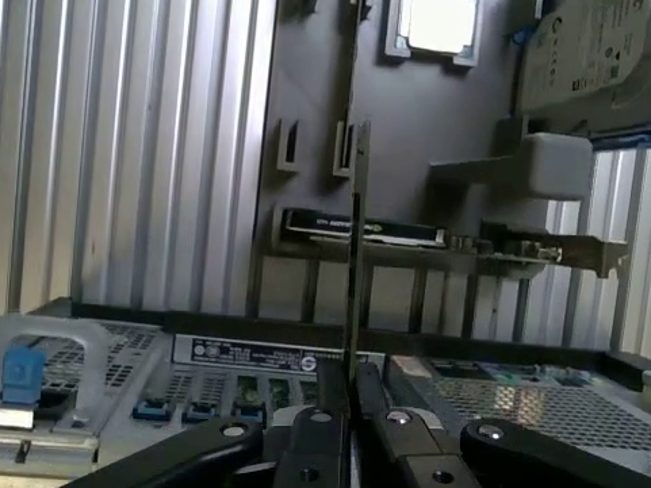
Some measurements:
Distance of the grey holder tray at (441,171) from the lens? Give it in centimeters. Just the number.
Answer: 35.7
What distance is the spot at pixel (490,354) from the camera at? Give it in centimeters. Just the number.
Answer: 38.2
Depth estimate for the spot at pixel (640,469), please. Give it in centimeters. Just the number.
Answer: 24.4
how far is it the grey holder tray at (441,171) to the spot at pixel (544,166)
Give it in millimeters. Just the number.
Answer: 119
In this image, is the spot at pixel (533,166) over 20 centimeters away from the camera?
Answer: yes
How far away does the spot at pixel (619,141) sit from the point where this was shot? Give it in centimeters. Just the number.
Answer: 27.4
